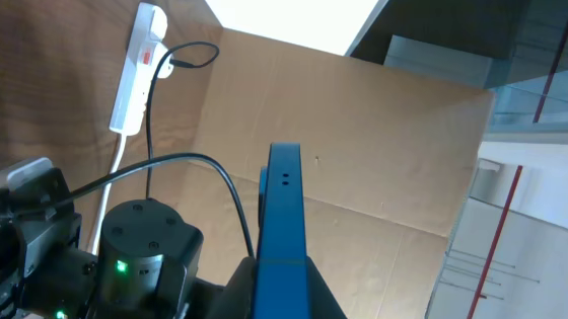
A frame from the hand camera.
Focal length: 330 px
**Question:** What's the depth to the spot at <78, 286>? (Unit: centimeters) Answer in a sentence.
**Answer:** From the lens, the spot at <78, 286> is about 25.1 centimeters away.

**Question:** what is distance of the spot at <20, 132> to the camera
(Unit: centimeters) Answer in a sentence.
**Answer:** From the lens, the spot at <20, 132> is about 33.3 centimeters away.

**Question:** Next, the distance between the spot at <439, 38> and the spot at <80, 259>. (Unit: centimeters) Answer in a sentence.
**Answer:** Measured point to point, the spot at <439, 38> and the spot at <80, 259> are 267.4 centimeters apart.

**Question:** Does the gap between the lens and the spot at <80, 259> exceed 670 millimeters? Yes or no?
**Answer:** No.

